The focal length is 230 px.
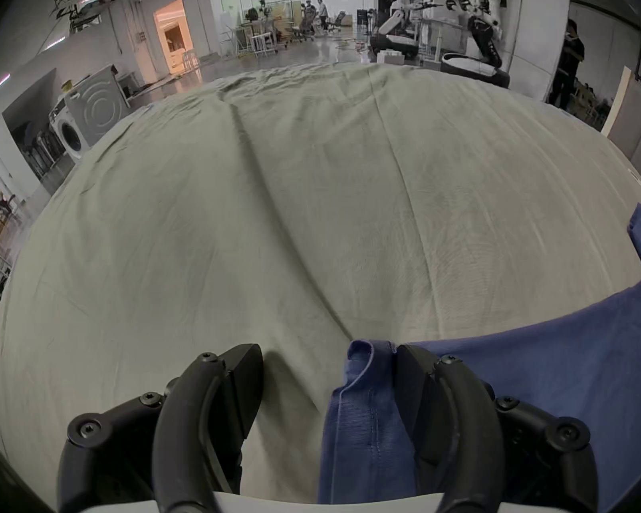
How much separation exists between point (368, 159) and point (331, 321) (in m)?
0.14

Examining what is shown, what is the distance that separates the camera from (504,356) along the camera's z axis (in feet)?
0.30

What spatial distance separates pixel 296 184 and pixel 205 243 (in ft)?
0.26

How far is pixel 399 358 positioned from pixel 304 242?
8.6 centimetres

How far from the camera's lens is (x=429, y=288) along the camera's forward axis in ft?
0.38

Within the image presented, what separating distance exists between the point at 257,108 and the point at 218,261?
25.0 cm

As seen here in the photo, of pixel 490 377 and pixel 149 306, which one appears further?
pixel 149 306

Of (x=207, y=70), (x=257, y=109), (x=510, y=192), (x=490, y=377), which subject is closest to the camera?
(x=490, y=377)

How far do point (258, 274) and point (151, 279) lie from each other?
8.6 cm

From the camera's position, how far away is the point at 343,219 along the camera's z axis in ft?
0.48

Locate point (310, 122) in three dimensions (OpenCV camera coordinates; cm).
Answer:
(-1.2, -15.0, 22.7)

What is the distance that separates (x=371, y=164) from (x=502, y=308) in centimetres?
14.6

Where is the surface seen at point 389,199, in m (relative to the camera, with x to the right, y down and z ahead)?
(0.049, -0.040, 0.153)

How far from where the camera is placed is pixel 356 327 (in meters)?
0.11

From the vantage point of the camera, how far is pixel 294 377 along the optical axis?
10.2 centimetres

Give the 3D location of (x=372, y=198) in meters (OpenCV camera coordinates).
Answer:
(0.037, -0.041, 0.155)

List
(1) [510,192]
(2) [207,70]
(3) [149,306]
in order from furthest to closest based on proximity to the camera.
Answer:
(2) [207,70] → (1) [510,192] → (3) [149,306]

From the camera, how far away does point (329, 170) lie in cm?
17.5

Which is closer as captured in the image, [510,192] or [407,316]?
[407,316]

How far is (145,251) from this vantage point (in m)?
0.15

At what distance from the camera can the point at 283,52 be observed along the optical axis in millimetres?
3169

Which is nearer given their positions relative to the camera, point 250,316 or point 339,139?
point 250,316

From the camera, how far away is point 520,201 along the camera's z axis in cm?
14.5
